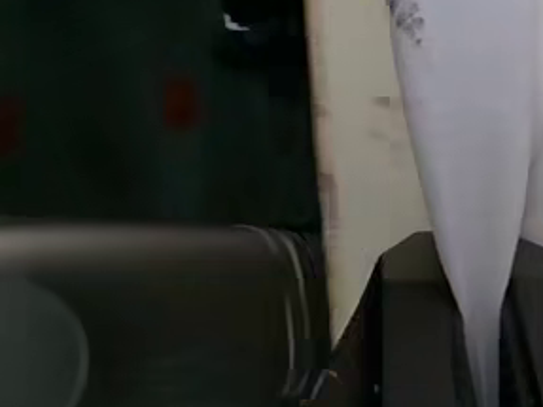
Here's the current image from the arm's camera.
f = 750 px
Need depth of the spot at pixel [286, 237] from the camera. [mm]
341 millimetres

Determine the distance from the spot at pixel [273, 389] to the spot at pixel [137, 351]. [mm]
72 millimetres

What distance separates the spot at pixel [173, 226] from the camera? [mm]
301 millimetres

Depth ordering question: the spot at pixel [475, 29] in front of the spot at pixel [273, 389] relative to the camera? True or false?
true

